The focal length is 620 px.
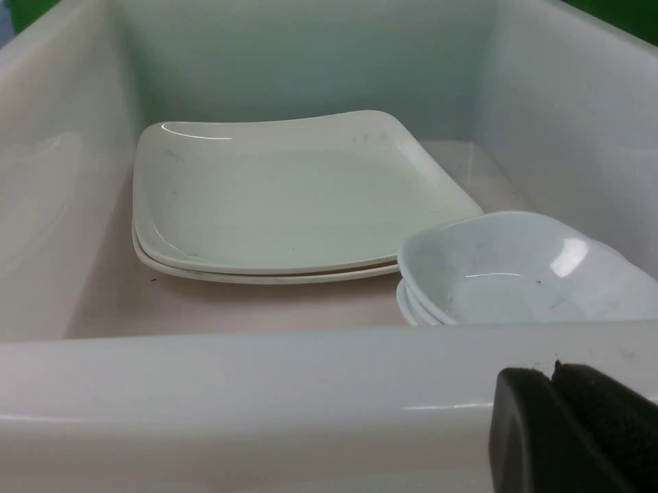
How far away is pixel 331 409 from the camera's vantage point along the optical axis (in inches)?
5.24

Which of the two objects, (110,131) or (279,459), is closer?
(279,459)

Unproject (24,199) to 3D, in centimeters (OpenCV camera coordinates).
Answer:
(-15.2, -2.3, 30.7)

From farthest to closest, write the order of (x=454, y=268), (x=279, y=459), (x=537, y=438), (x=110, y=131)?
(x=110, y=131)
(x=454, y=268)
(x=279, y=459)
(x=537, y=438)

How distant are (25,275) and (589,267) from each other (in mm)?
296

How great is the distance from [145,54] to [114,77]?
66 mm

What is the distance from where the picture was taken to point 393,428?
132 millimetres

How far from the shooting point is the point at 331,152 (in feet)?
1.796

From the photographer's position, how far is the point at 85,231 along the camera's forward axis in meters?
0.390

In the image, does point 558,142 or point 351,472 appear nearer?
point 351,472

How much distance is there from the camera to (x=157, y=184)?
1.588 ft

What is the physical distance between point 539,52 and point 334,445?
42.0cm

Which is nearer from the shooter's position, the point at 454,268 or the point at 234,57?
the point at 454,268

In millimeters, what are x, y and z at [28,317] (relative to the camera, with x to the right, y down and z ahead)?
(-147, 35, 301)

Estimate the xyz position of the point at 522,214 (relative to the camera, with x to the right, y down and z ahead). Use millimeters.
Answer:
(117, -19, 378)

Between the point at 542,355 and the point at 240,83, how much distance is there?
0.471 meters

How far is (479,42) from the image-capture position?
558 millimetres

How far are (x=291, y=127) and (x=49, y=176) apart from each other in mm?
265

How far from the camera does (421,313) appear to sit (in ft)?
1.047

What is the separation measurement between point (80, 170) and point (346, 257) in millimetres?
179

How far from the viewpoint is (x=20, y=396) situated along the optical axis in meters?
0.133

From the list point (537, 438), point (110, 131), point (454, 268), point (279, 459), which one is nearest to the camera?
point (537, 438)

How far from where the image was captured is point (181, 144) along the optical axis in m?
0.538
